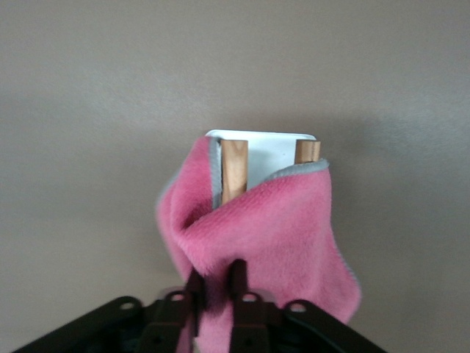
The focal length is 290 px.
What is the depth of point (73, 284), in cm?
31.1
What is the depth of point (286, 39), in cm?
25.5
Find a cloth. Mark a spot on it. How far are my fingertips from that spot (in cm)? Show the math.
Where the fingertips would meet: at (219, 287), depth ≈ 16.4 cm
Cloth: at (275, 227), depth ≈ 15.6 cm
Ahead = object depth - fingertip depth = 15.6 - 16.4 = -0.8 cm
Right of the fingertips ≈ 3.1 cm
Down from the fingertips ≈ -3.6 cm
Total distance = √(ahead² + right² + down²) = √((-0.8)² + 3.1² + (-3.6)²) = 4.8 cm
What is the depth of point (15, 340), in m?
0.327
